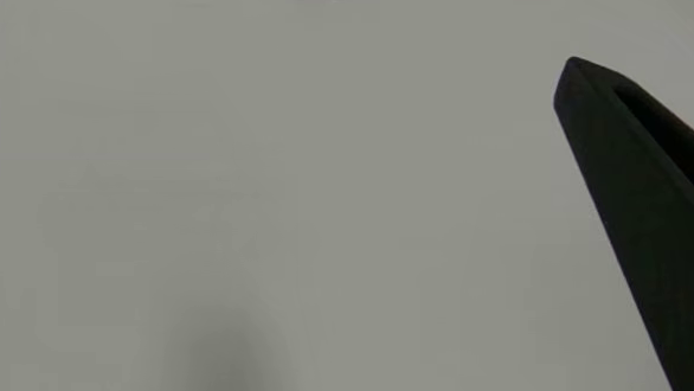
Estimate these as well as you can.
Q1. Tell me how far into the scene the surface at (2, 134) sits, measured from the camera. Reply in plain English.
A1. It's 25.7cm away.

Q2. From where the camera stands, is the surface at (281, 62) or the surface at (155, 324) closer? Reply in plain English.
A2. I'd say the surface at (155, 324).

Q3. From this vantage point, how far off is the surface at (51, 373)? Reply in plain English.
A3. It's about 20.1cm away.

Q4. How far does the surface at (586, 258) lie from the point of view of this shot? Reply in plain English.
A4. Looks like 26.3cm.

